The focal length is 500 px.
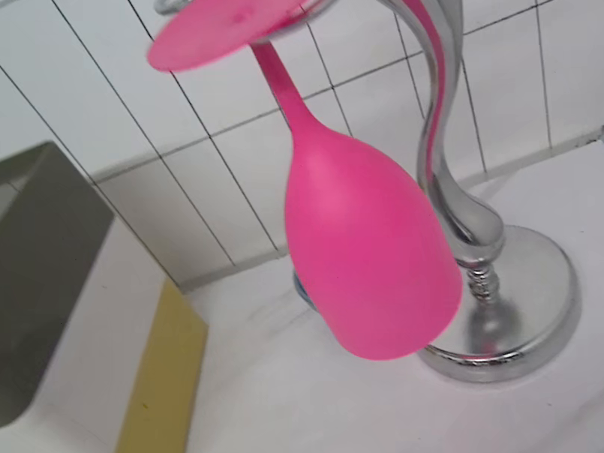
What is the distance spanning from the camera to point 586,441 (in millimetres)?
301

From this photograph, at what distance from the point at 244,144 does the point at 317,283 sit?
31.6 cm

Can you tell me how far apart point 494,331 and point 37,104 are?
18.35 inches

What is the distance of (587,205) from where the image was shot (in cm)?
45.8

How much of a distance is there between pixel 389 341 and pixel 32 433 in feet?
0.73

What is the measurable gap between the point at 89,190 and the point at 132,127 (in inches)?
4.52

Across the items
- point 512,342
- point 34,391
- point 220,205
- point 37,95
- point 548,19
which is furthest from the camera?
point 220,205

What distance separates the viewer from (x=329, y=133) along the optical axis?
0.26 metres

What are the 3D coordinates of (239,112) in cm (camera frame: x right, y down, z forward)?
(-5.6, -10.4, 54.3)

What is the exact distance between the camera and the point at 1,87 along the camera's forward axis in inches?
21.36

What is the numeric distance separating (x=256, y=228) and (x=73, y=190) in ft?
0.69

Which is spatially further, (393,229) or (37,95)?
(37,95)

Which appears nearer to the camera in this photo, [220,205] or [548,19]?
[548,19]

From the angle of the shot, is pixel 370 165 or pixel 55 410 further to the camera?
pixel 55 410

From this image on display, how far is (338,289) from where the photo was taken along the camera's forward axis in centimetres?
26.2

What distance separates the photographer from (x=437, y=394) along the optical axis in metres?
0.38

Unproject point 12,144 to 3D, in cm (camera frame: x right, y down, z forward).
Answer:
(-27.4, -7.0, 57.3)

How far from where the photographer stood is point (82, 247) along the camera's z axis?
41.9 cm

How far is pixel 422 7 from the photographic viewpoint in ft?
0.86

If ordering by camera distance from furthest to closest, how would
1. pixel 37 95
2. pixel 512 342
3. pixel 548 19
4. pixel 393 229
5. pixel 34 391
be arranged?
pixel 37 95
pixel 548 19
pixel 512 342
pixel 34 391
pixel 393 229

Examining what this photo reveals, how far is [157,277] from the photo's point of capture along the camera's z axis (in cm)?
49.9

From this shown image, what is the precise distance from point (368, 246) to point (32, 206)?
0.25 metres

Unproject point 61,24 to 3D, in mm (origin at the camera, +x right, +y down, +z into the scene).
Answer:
(-200, -160, 510)
